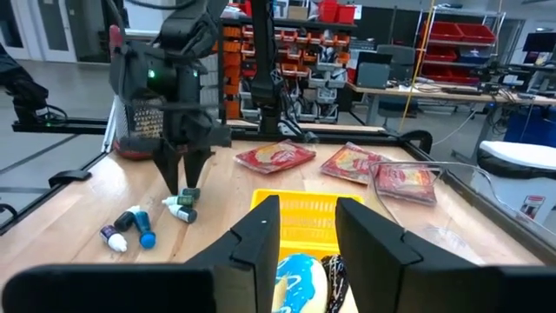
<question>If the hand keeps moving straight where it points, how far until the fingertips are level with the blue-iced doughnut located at (x=300, y=285)?</question>
<answer>About 3.2 inches along the axis.</answer>
<question>Fingertips to the yellow basket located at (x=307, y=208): how far?</question>
<answer>11.7 inches away.</answer>
<question>How deep is the chocolate donut located at (x=336, y=292) relative to the fingertips, in the gripper's pointing direction?</question>
<answer>3.2 inches more.</answer>
<question>distance left right from fingers to the chocolate donut located at (x=336, y=292)?</question>
<answer>Close to 1.4 inches right.</answer>
